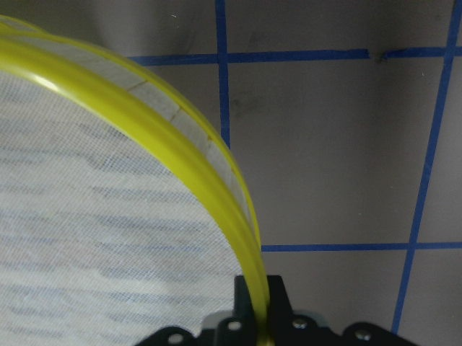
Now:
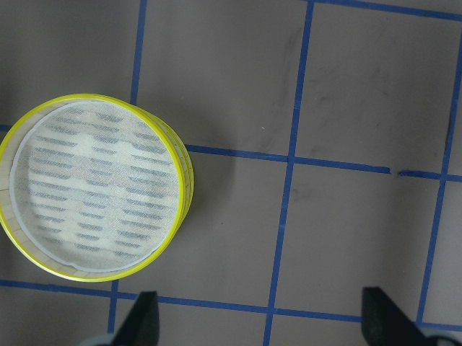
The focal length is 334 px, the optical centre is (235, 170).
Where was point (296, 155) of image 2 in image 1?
[229, 51]
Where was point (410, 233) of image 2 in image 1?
[400, 137]
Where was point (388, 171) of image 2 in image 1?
[366, 55]
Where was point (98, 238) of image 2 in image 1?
out of view
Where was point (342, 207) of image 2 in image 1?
[303, 116]
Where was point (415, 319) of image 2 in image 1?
[408, 239]
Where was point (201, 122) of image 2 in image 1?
[85, 23]
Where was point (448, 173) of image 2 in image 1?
[458, 44]
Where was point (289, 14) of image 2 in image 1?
out of view
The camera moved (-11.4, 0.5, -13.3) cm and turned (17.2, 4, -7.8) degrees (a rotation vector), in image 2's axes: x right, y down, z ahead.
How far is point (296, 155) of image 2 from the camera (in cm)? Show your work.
In image 1: (229, 51)
Lens distortion: small
Without the rotation = (229, 51) rotated by (-17.2, -4, 7.8) degrees = (215, 154)
Disparity in x = 215 − 296 = -81 px
Pixels from centre = 215 − 235 = -20 px
Depth = (focal length × move right − pixels from centre × move ahead) / disparity = (334 × (-11.4) − (-20) × (-13.3)) / (-81) = (-3807.6 − 266) / (-81) = -4073.6 / (-81) = 50.3 cm
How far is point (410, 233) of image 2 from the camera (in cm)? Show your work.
In image 1: (400, 137)
Lens distortion: small
Without the rotation = (400, 137) rotated by (-17.2, -4, 7.8) degrees = (372, 259)
Disparity in x = 372 − 410 = -38 px
Pixels from centre = 372 − 235 = 137 px
Depth = (focal length × move right − pixels from centre × move ahead) / disparity = (334 × (-11.4) − 137 × (-13.3)) / (-38) = (-3807.6 − (-1822.1)) / (-38) = -1985.5 / (-38) = 52.2 cm
